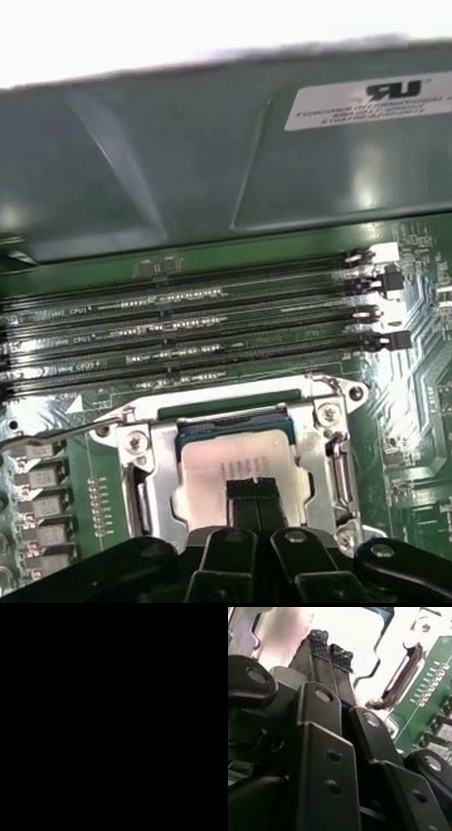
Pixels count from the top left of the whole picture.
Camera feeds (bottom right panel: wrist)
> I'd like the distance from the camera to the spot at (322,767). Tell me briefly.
About 9cm from the camera.
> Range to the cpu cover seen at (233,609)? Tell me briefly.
Approximately 16cm.
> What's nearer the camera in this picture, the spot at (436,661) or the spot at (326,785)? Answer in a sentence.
Pretty sure it's the spot at (326,785).
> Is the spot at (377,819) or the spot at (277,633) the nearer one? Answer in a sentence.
That would be the spot at (377,819).
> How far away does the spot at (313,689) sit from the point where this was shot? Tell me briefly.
About 12cm.
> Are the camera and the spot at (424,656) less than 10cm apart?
no
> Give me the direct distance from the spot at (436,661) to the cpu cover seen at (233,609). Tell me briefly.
Close to 8cm.
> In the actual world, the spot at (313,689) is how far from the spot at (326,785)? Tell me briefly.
Close to 4cm.
